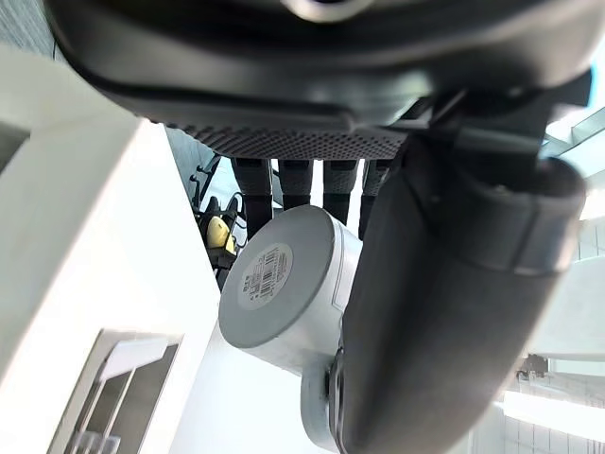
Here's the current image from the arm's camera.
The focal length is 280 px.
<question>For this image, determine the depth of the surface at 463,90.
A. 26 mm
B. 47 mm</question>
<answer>B</answer>
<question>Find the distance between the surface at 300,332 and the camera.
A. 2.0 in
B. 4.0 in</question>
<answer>B</answer>
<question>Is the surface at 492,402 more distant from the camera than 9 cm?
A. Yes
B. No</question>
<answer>B</answer>
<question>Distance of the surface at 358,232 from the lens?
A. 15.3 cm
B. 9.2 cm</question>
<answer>A</answer>
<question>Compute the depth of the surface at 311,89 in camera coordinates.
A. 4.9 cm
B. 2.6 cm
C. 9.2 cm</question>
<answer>A</answer>
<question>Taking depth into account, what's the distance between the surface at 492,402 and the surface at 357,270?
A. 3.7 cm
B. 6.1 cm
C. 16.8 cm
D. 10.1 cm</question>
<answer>A</answer>
